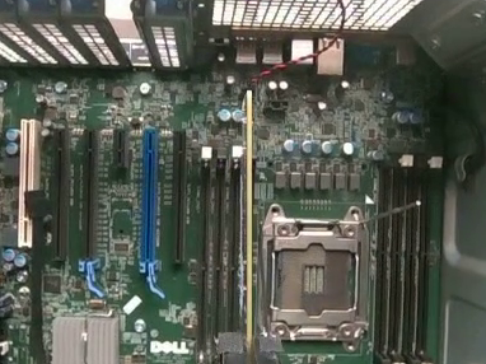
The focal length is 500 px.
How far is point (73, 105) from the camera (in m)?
0.349
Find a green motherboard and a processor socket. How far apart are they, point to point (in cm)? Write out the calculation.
Green motherboard: pixel (138, 321), depth ~ 34.9 cm
Processor socket: pixel (313, 260), depth ~ 35.0 cm
Gap across the image ~ 13.0 cm
Depth gap = 35.0 - 34.9 = 0.1 cm
Straight-line distance = sqrt(gap across the image**2 + depth gap**2) = sqrt(13.0**2 + 0.1**2) = 13.0 cm
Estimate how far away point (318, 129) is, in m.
0.353
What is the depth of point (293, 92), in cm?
35.3
